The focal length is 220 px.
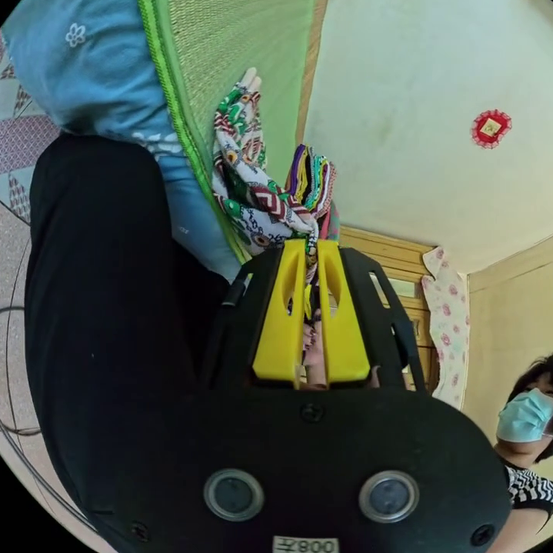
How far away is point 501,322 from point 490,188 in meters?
1.931

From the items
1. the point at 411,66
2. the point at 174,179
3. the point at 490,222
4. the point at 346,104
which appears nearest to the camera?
the point at 174,179

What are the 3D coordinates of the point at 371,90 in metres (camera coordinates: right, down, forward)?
(0.523, -1.081, 0.879)

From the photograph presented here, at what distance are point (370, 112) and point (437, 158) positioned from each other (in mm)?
627

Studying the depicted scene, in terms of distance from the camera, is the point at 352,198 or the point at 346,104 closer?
the point at 346,104

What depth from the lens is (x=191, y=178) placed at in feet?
0.969

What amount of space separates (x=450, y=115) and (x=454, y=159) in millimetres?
387

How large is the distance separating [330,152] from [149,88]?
61.84 inches

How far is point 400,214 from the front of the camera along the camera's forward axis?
1838 mm

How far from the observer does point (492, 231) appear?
157.3 cm

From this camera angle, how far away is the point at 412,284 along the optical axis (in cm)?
205.3

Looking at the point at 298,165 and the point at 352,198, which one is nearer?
the point at 298,165

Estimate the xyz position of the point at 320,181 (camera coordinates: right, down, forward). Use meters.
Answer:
(0.262, -0.583, 1.244)

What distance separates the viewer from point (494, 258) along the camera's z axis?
1.965 m

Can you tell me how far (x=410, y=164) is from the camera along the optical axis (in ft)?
4.187

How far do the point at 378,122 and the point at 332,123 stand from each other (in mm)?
315

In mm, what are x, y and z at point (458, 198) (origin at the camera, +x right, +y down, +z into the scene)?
(1583, -648, 1386)

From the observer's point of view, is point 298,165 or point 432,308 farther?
point 432,308

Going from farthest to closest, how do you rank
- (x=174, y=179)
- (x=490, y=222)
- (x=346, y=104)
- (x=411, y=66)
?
(x=490, y=222) > (x=346, y=104) > (x=411, y=66) > (x=174, y=179)

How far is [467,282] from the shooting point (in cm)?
252.3

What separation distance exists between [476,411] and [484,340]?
3.313 feet

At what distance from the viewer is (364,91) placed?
0.902 meters

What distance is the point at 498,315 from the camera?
6.259 ft
